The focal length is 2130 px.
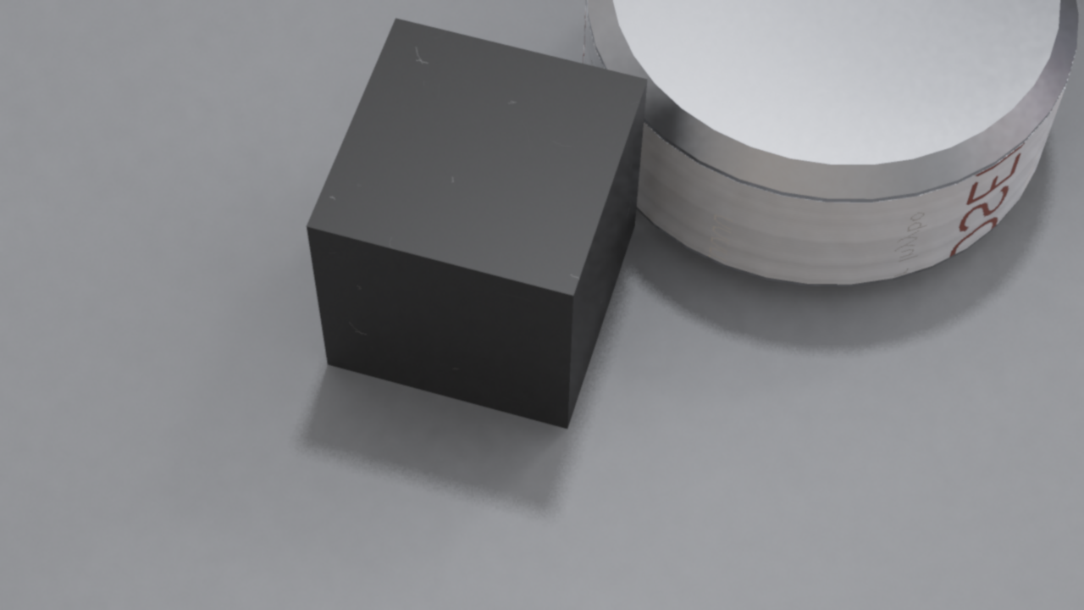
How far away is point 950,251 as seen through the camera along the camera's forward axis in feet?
1.21

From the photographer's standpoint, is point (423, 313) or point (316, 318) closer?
point (423, 313)

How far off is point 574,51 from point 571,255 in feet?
0.28

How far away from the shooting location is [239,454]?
35.5cm

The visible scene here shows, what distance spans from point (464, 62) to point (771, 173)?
2.09 inches

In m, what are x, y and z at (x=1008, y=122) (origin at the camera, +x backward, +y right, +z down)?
(-0.351, 0.077, -0.030)

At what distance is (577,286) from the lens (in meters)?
0.32

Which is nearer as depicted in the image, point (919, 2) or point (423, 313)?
point (423, 313)

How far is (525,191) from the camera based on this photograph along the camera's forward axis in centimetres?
33.2

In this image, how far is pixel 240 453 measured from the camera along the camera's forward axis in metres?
0.35

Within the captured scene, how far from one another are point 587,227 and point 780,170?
38mm

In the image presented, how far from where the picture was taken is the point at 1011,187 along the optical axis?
0.37 meters

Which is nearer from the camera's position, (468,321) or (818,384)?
(468,321)

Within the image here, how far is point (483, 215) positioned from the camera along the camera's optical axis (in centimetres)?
32.9

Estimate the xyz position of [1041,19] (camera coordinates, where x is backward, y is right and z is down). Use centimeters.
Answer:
(-36.1, 8.5, -4.9)

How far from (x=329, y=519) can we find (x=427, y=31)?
0.268ft

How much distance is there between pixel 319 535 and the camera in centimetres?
34.8
